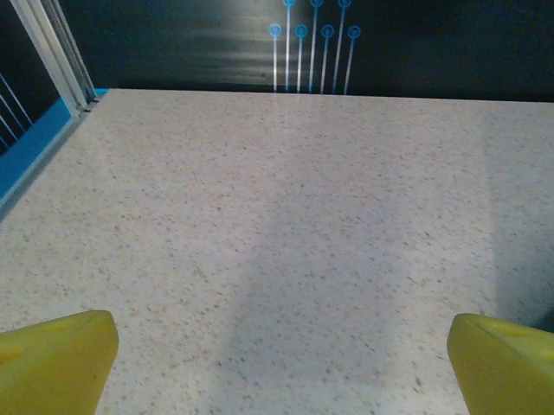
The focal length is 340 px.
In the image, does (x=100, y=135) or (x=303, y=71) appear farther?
(x=303, y=71)

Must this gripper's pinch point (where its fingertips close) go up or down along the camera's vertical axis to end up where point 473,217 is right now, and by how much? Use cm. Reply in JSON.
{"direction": "up", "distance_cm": 2.3}

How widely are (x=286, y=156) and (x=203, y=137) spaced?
115 mm

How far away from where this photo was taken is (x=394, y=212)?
35.1cm

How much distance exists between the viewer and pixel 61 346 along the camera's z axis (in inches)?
2.84

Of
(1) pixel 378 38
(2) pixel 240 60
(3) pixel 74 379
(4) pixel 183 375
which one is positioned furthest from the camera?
(2) pixel 240 60

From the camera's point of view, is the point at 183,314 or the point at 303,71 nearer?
the point at 183,314

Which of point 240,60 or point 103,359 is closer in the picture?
point 103,359

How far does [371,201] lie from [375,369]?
0.574 feet

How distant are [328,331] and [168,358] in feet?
0.41

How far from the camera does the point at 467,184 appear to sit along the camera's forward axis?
1.245 feet

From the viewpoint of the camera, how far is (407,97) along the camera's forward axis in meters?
0.53

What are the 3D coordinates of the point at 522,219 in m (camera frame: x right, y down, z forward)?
(0.253, 0.013, 0.344)

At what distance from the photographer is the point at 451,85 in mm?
513

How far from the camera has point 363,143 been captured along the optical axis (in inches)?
17.08

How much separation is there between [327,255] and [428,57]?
0.36 m

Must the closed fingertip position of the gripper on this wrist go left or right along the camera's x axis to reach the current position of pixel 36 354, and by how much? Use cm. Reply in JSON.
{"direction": "left", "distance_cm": 4.9}

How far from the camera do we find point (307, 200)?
363 millimetres

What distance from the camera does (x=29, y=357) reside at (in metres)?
0.07

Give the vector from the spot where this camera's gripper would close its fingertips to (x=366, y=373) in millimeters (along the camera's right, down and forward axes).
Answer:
(64, 87, 151)

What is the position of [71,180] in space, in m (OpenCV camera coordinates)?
(-0.239, -0.031, 0.388)

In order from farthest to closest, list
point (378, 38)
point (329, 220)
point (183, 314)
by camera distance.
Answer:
point (378, 38) → point (329, 220) → point (183, 314)

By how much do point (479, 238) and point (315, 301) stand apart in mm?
178

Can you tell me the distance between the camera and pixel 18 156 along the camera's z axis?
1.459 feet

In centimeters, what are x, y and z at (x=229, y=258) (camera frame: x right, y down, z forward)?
(-4.4, 4.8, 31.3)

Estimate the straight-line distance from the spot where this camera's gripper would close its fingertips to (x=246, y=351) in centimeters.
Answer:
18.0

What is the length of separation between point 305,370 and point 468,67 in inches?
19.14
